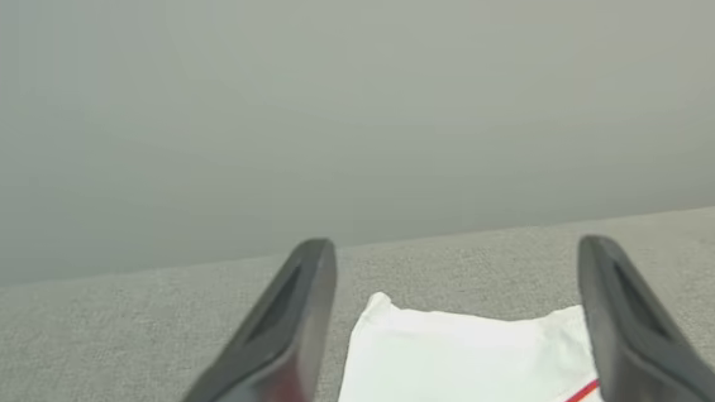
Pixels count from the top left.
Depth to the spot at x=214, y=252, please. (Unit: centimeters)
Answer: 69.1 cm
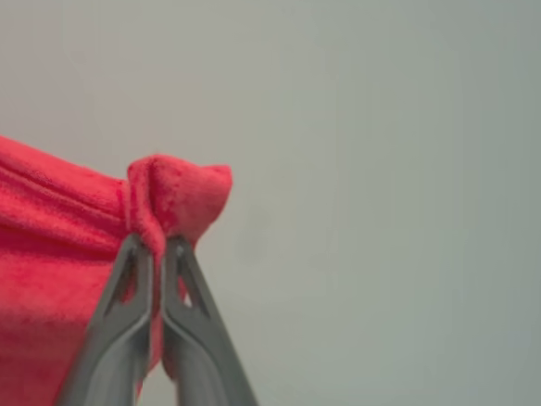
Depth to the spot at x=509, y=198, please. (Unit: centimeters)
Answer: 25.9 cm
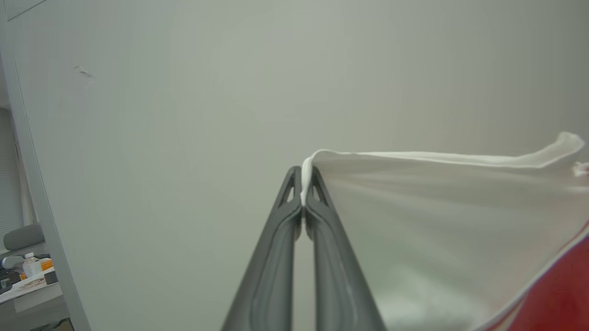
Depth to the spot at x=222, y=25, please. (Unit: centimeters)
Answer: 38.5 cm
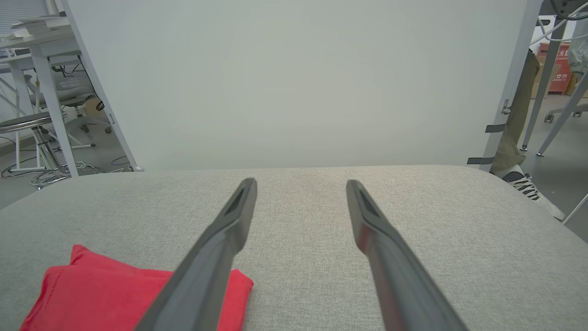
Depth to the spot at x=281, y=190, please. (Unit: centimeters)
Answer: 40.8 cm
